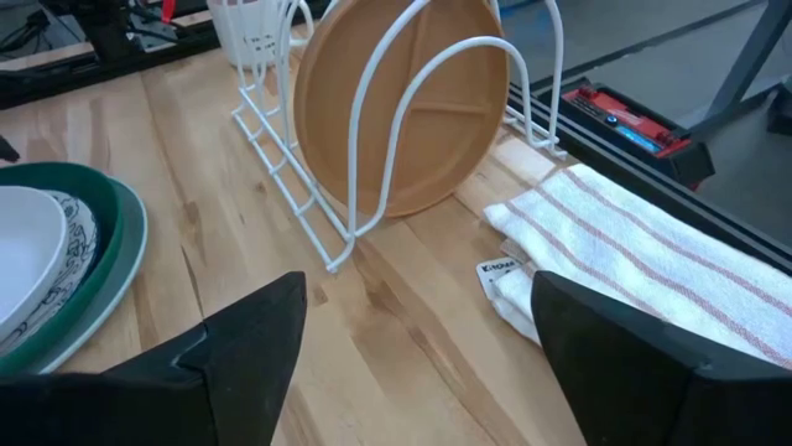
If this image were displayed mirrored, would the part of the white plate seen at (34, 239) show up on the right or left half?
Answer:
Right
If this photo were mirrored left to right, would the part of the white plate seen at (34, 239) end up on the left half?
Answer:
No
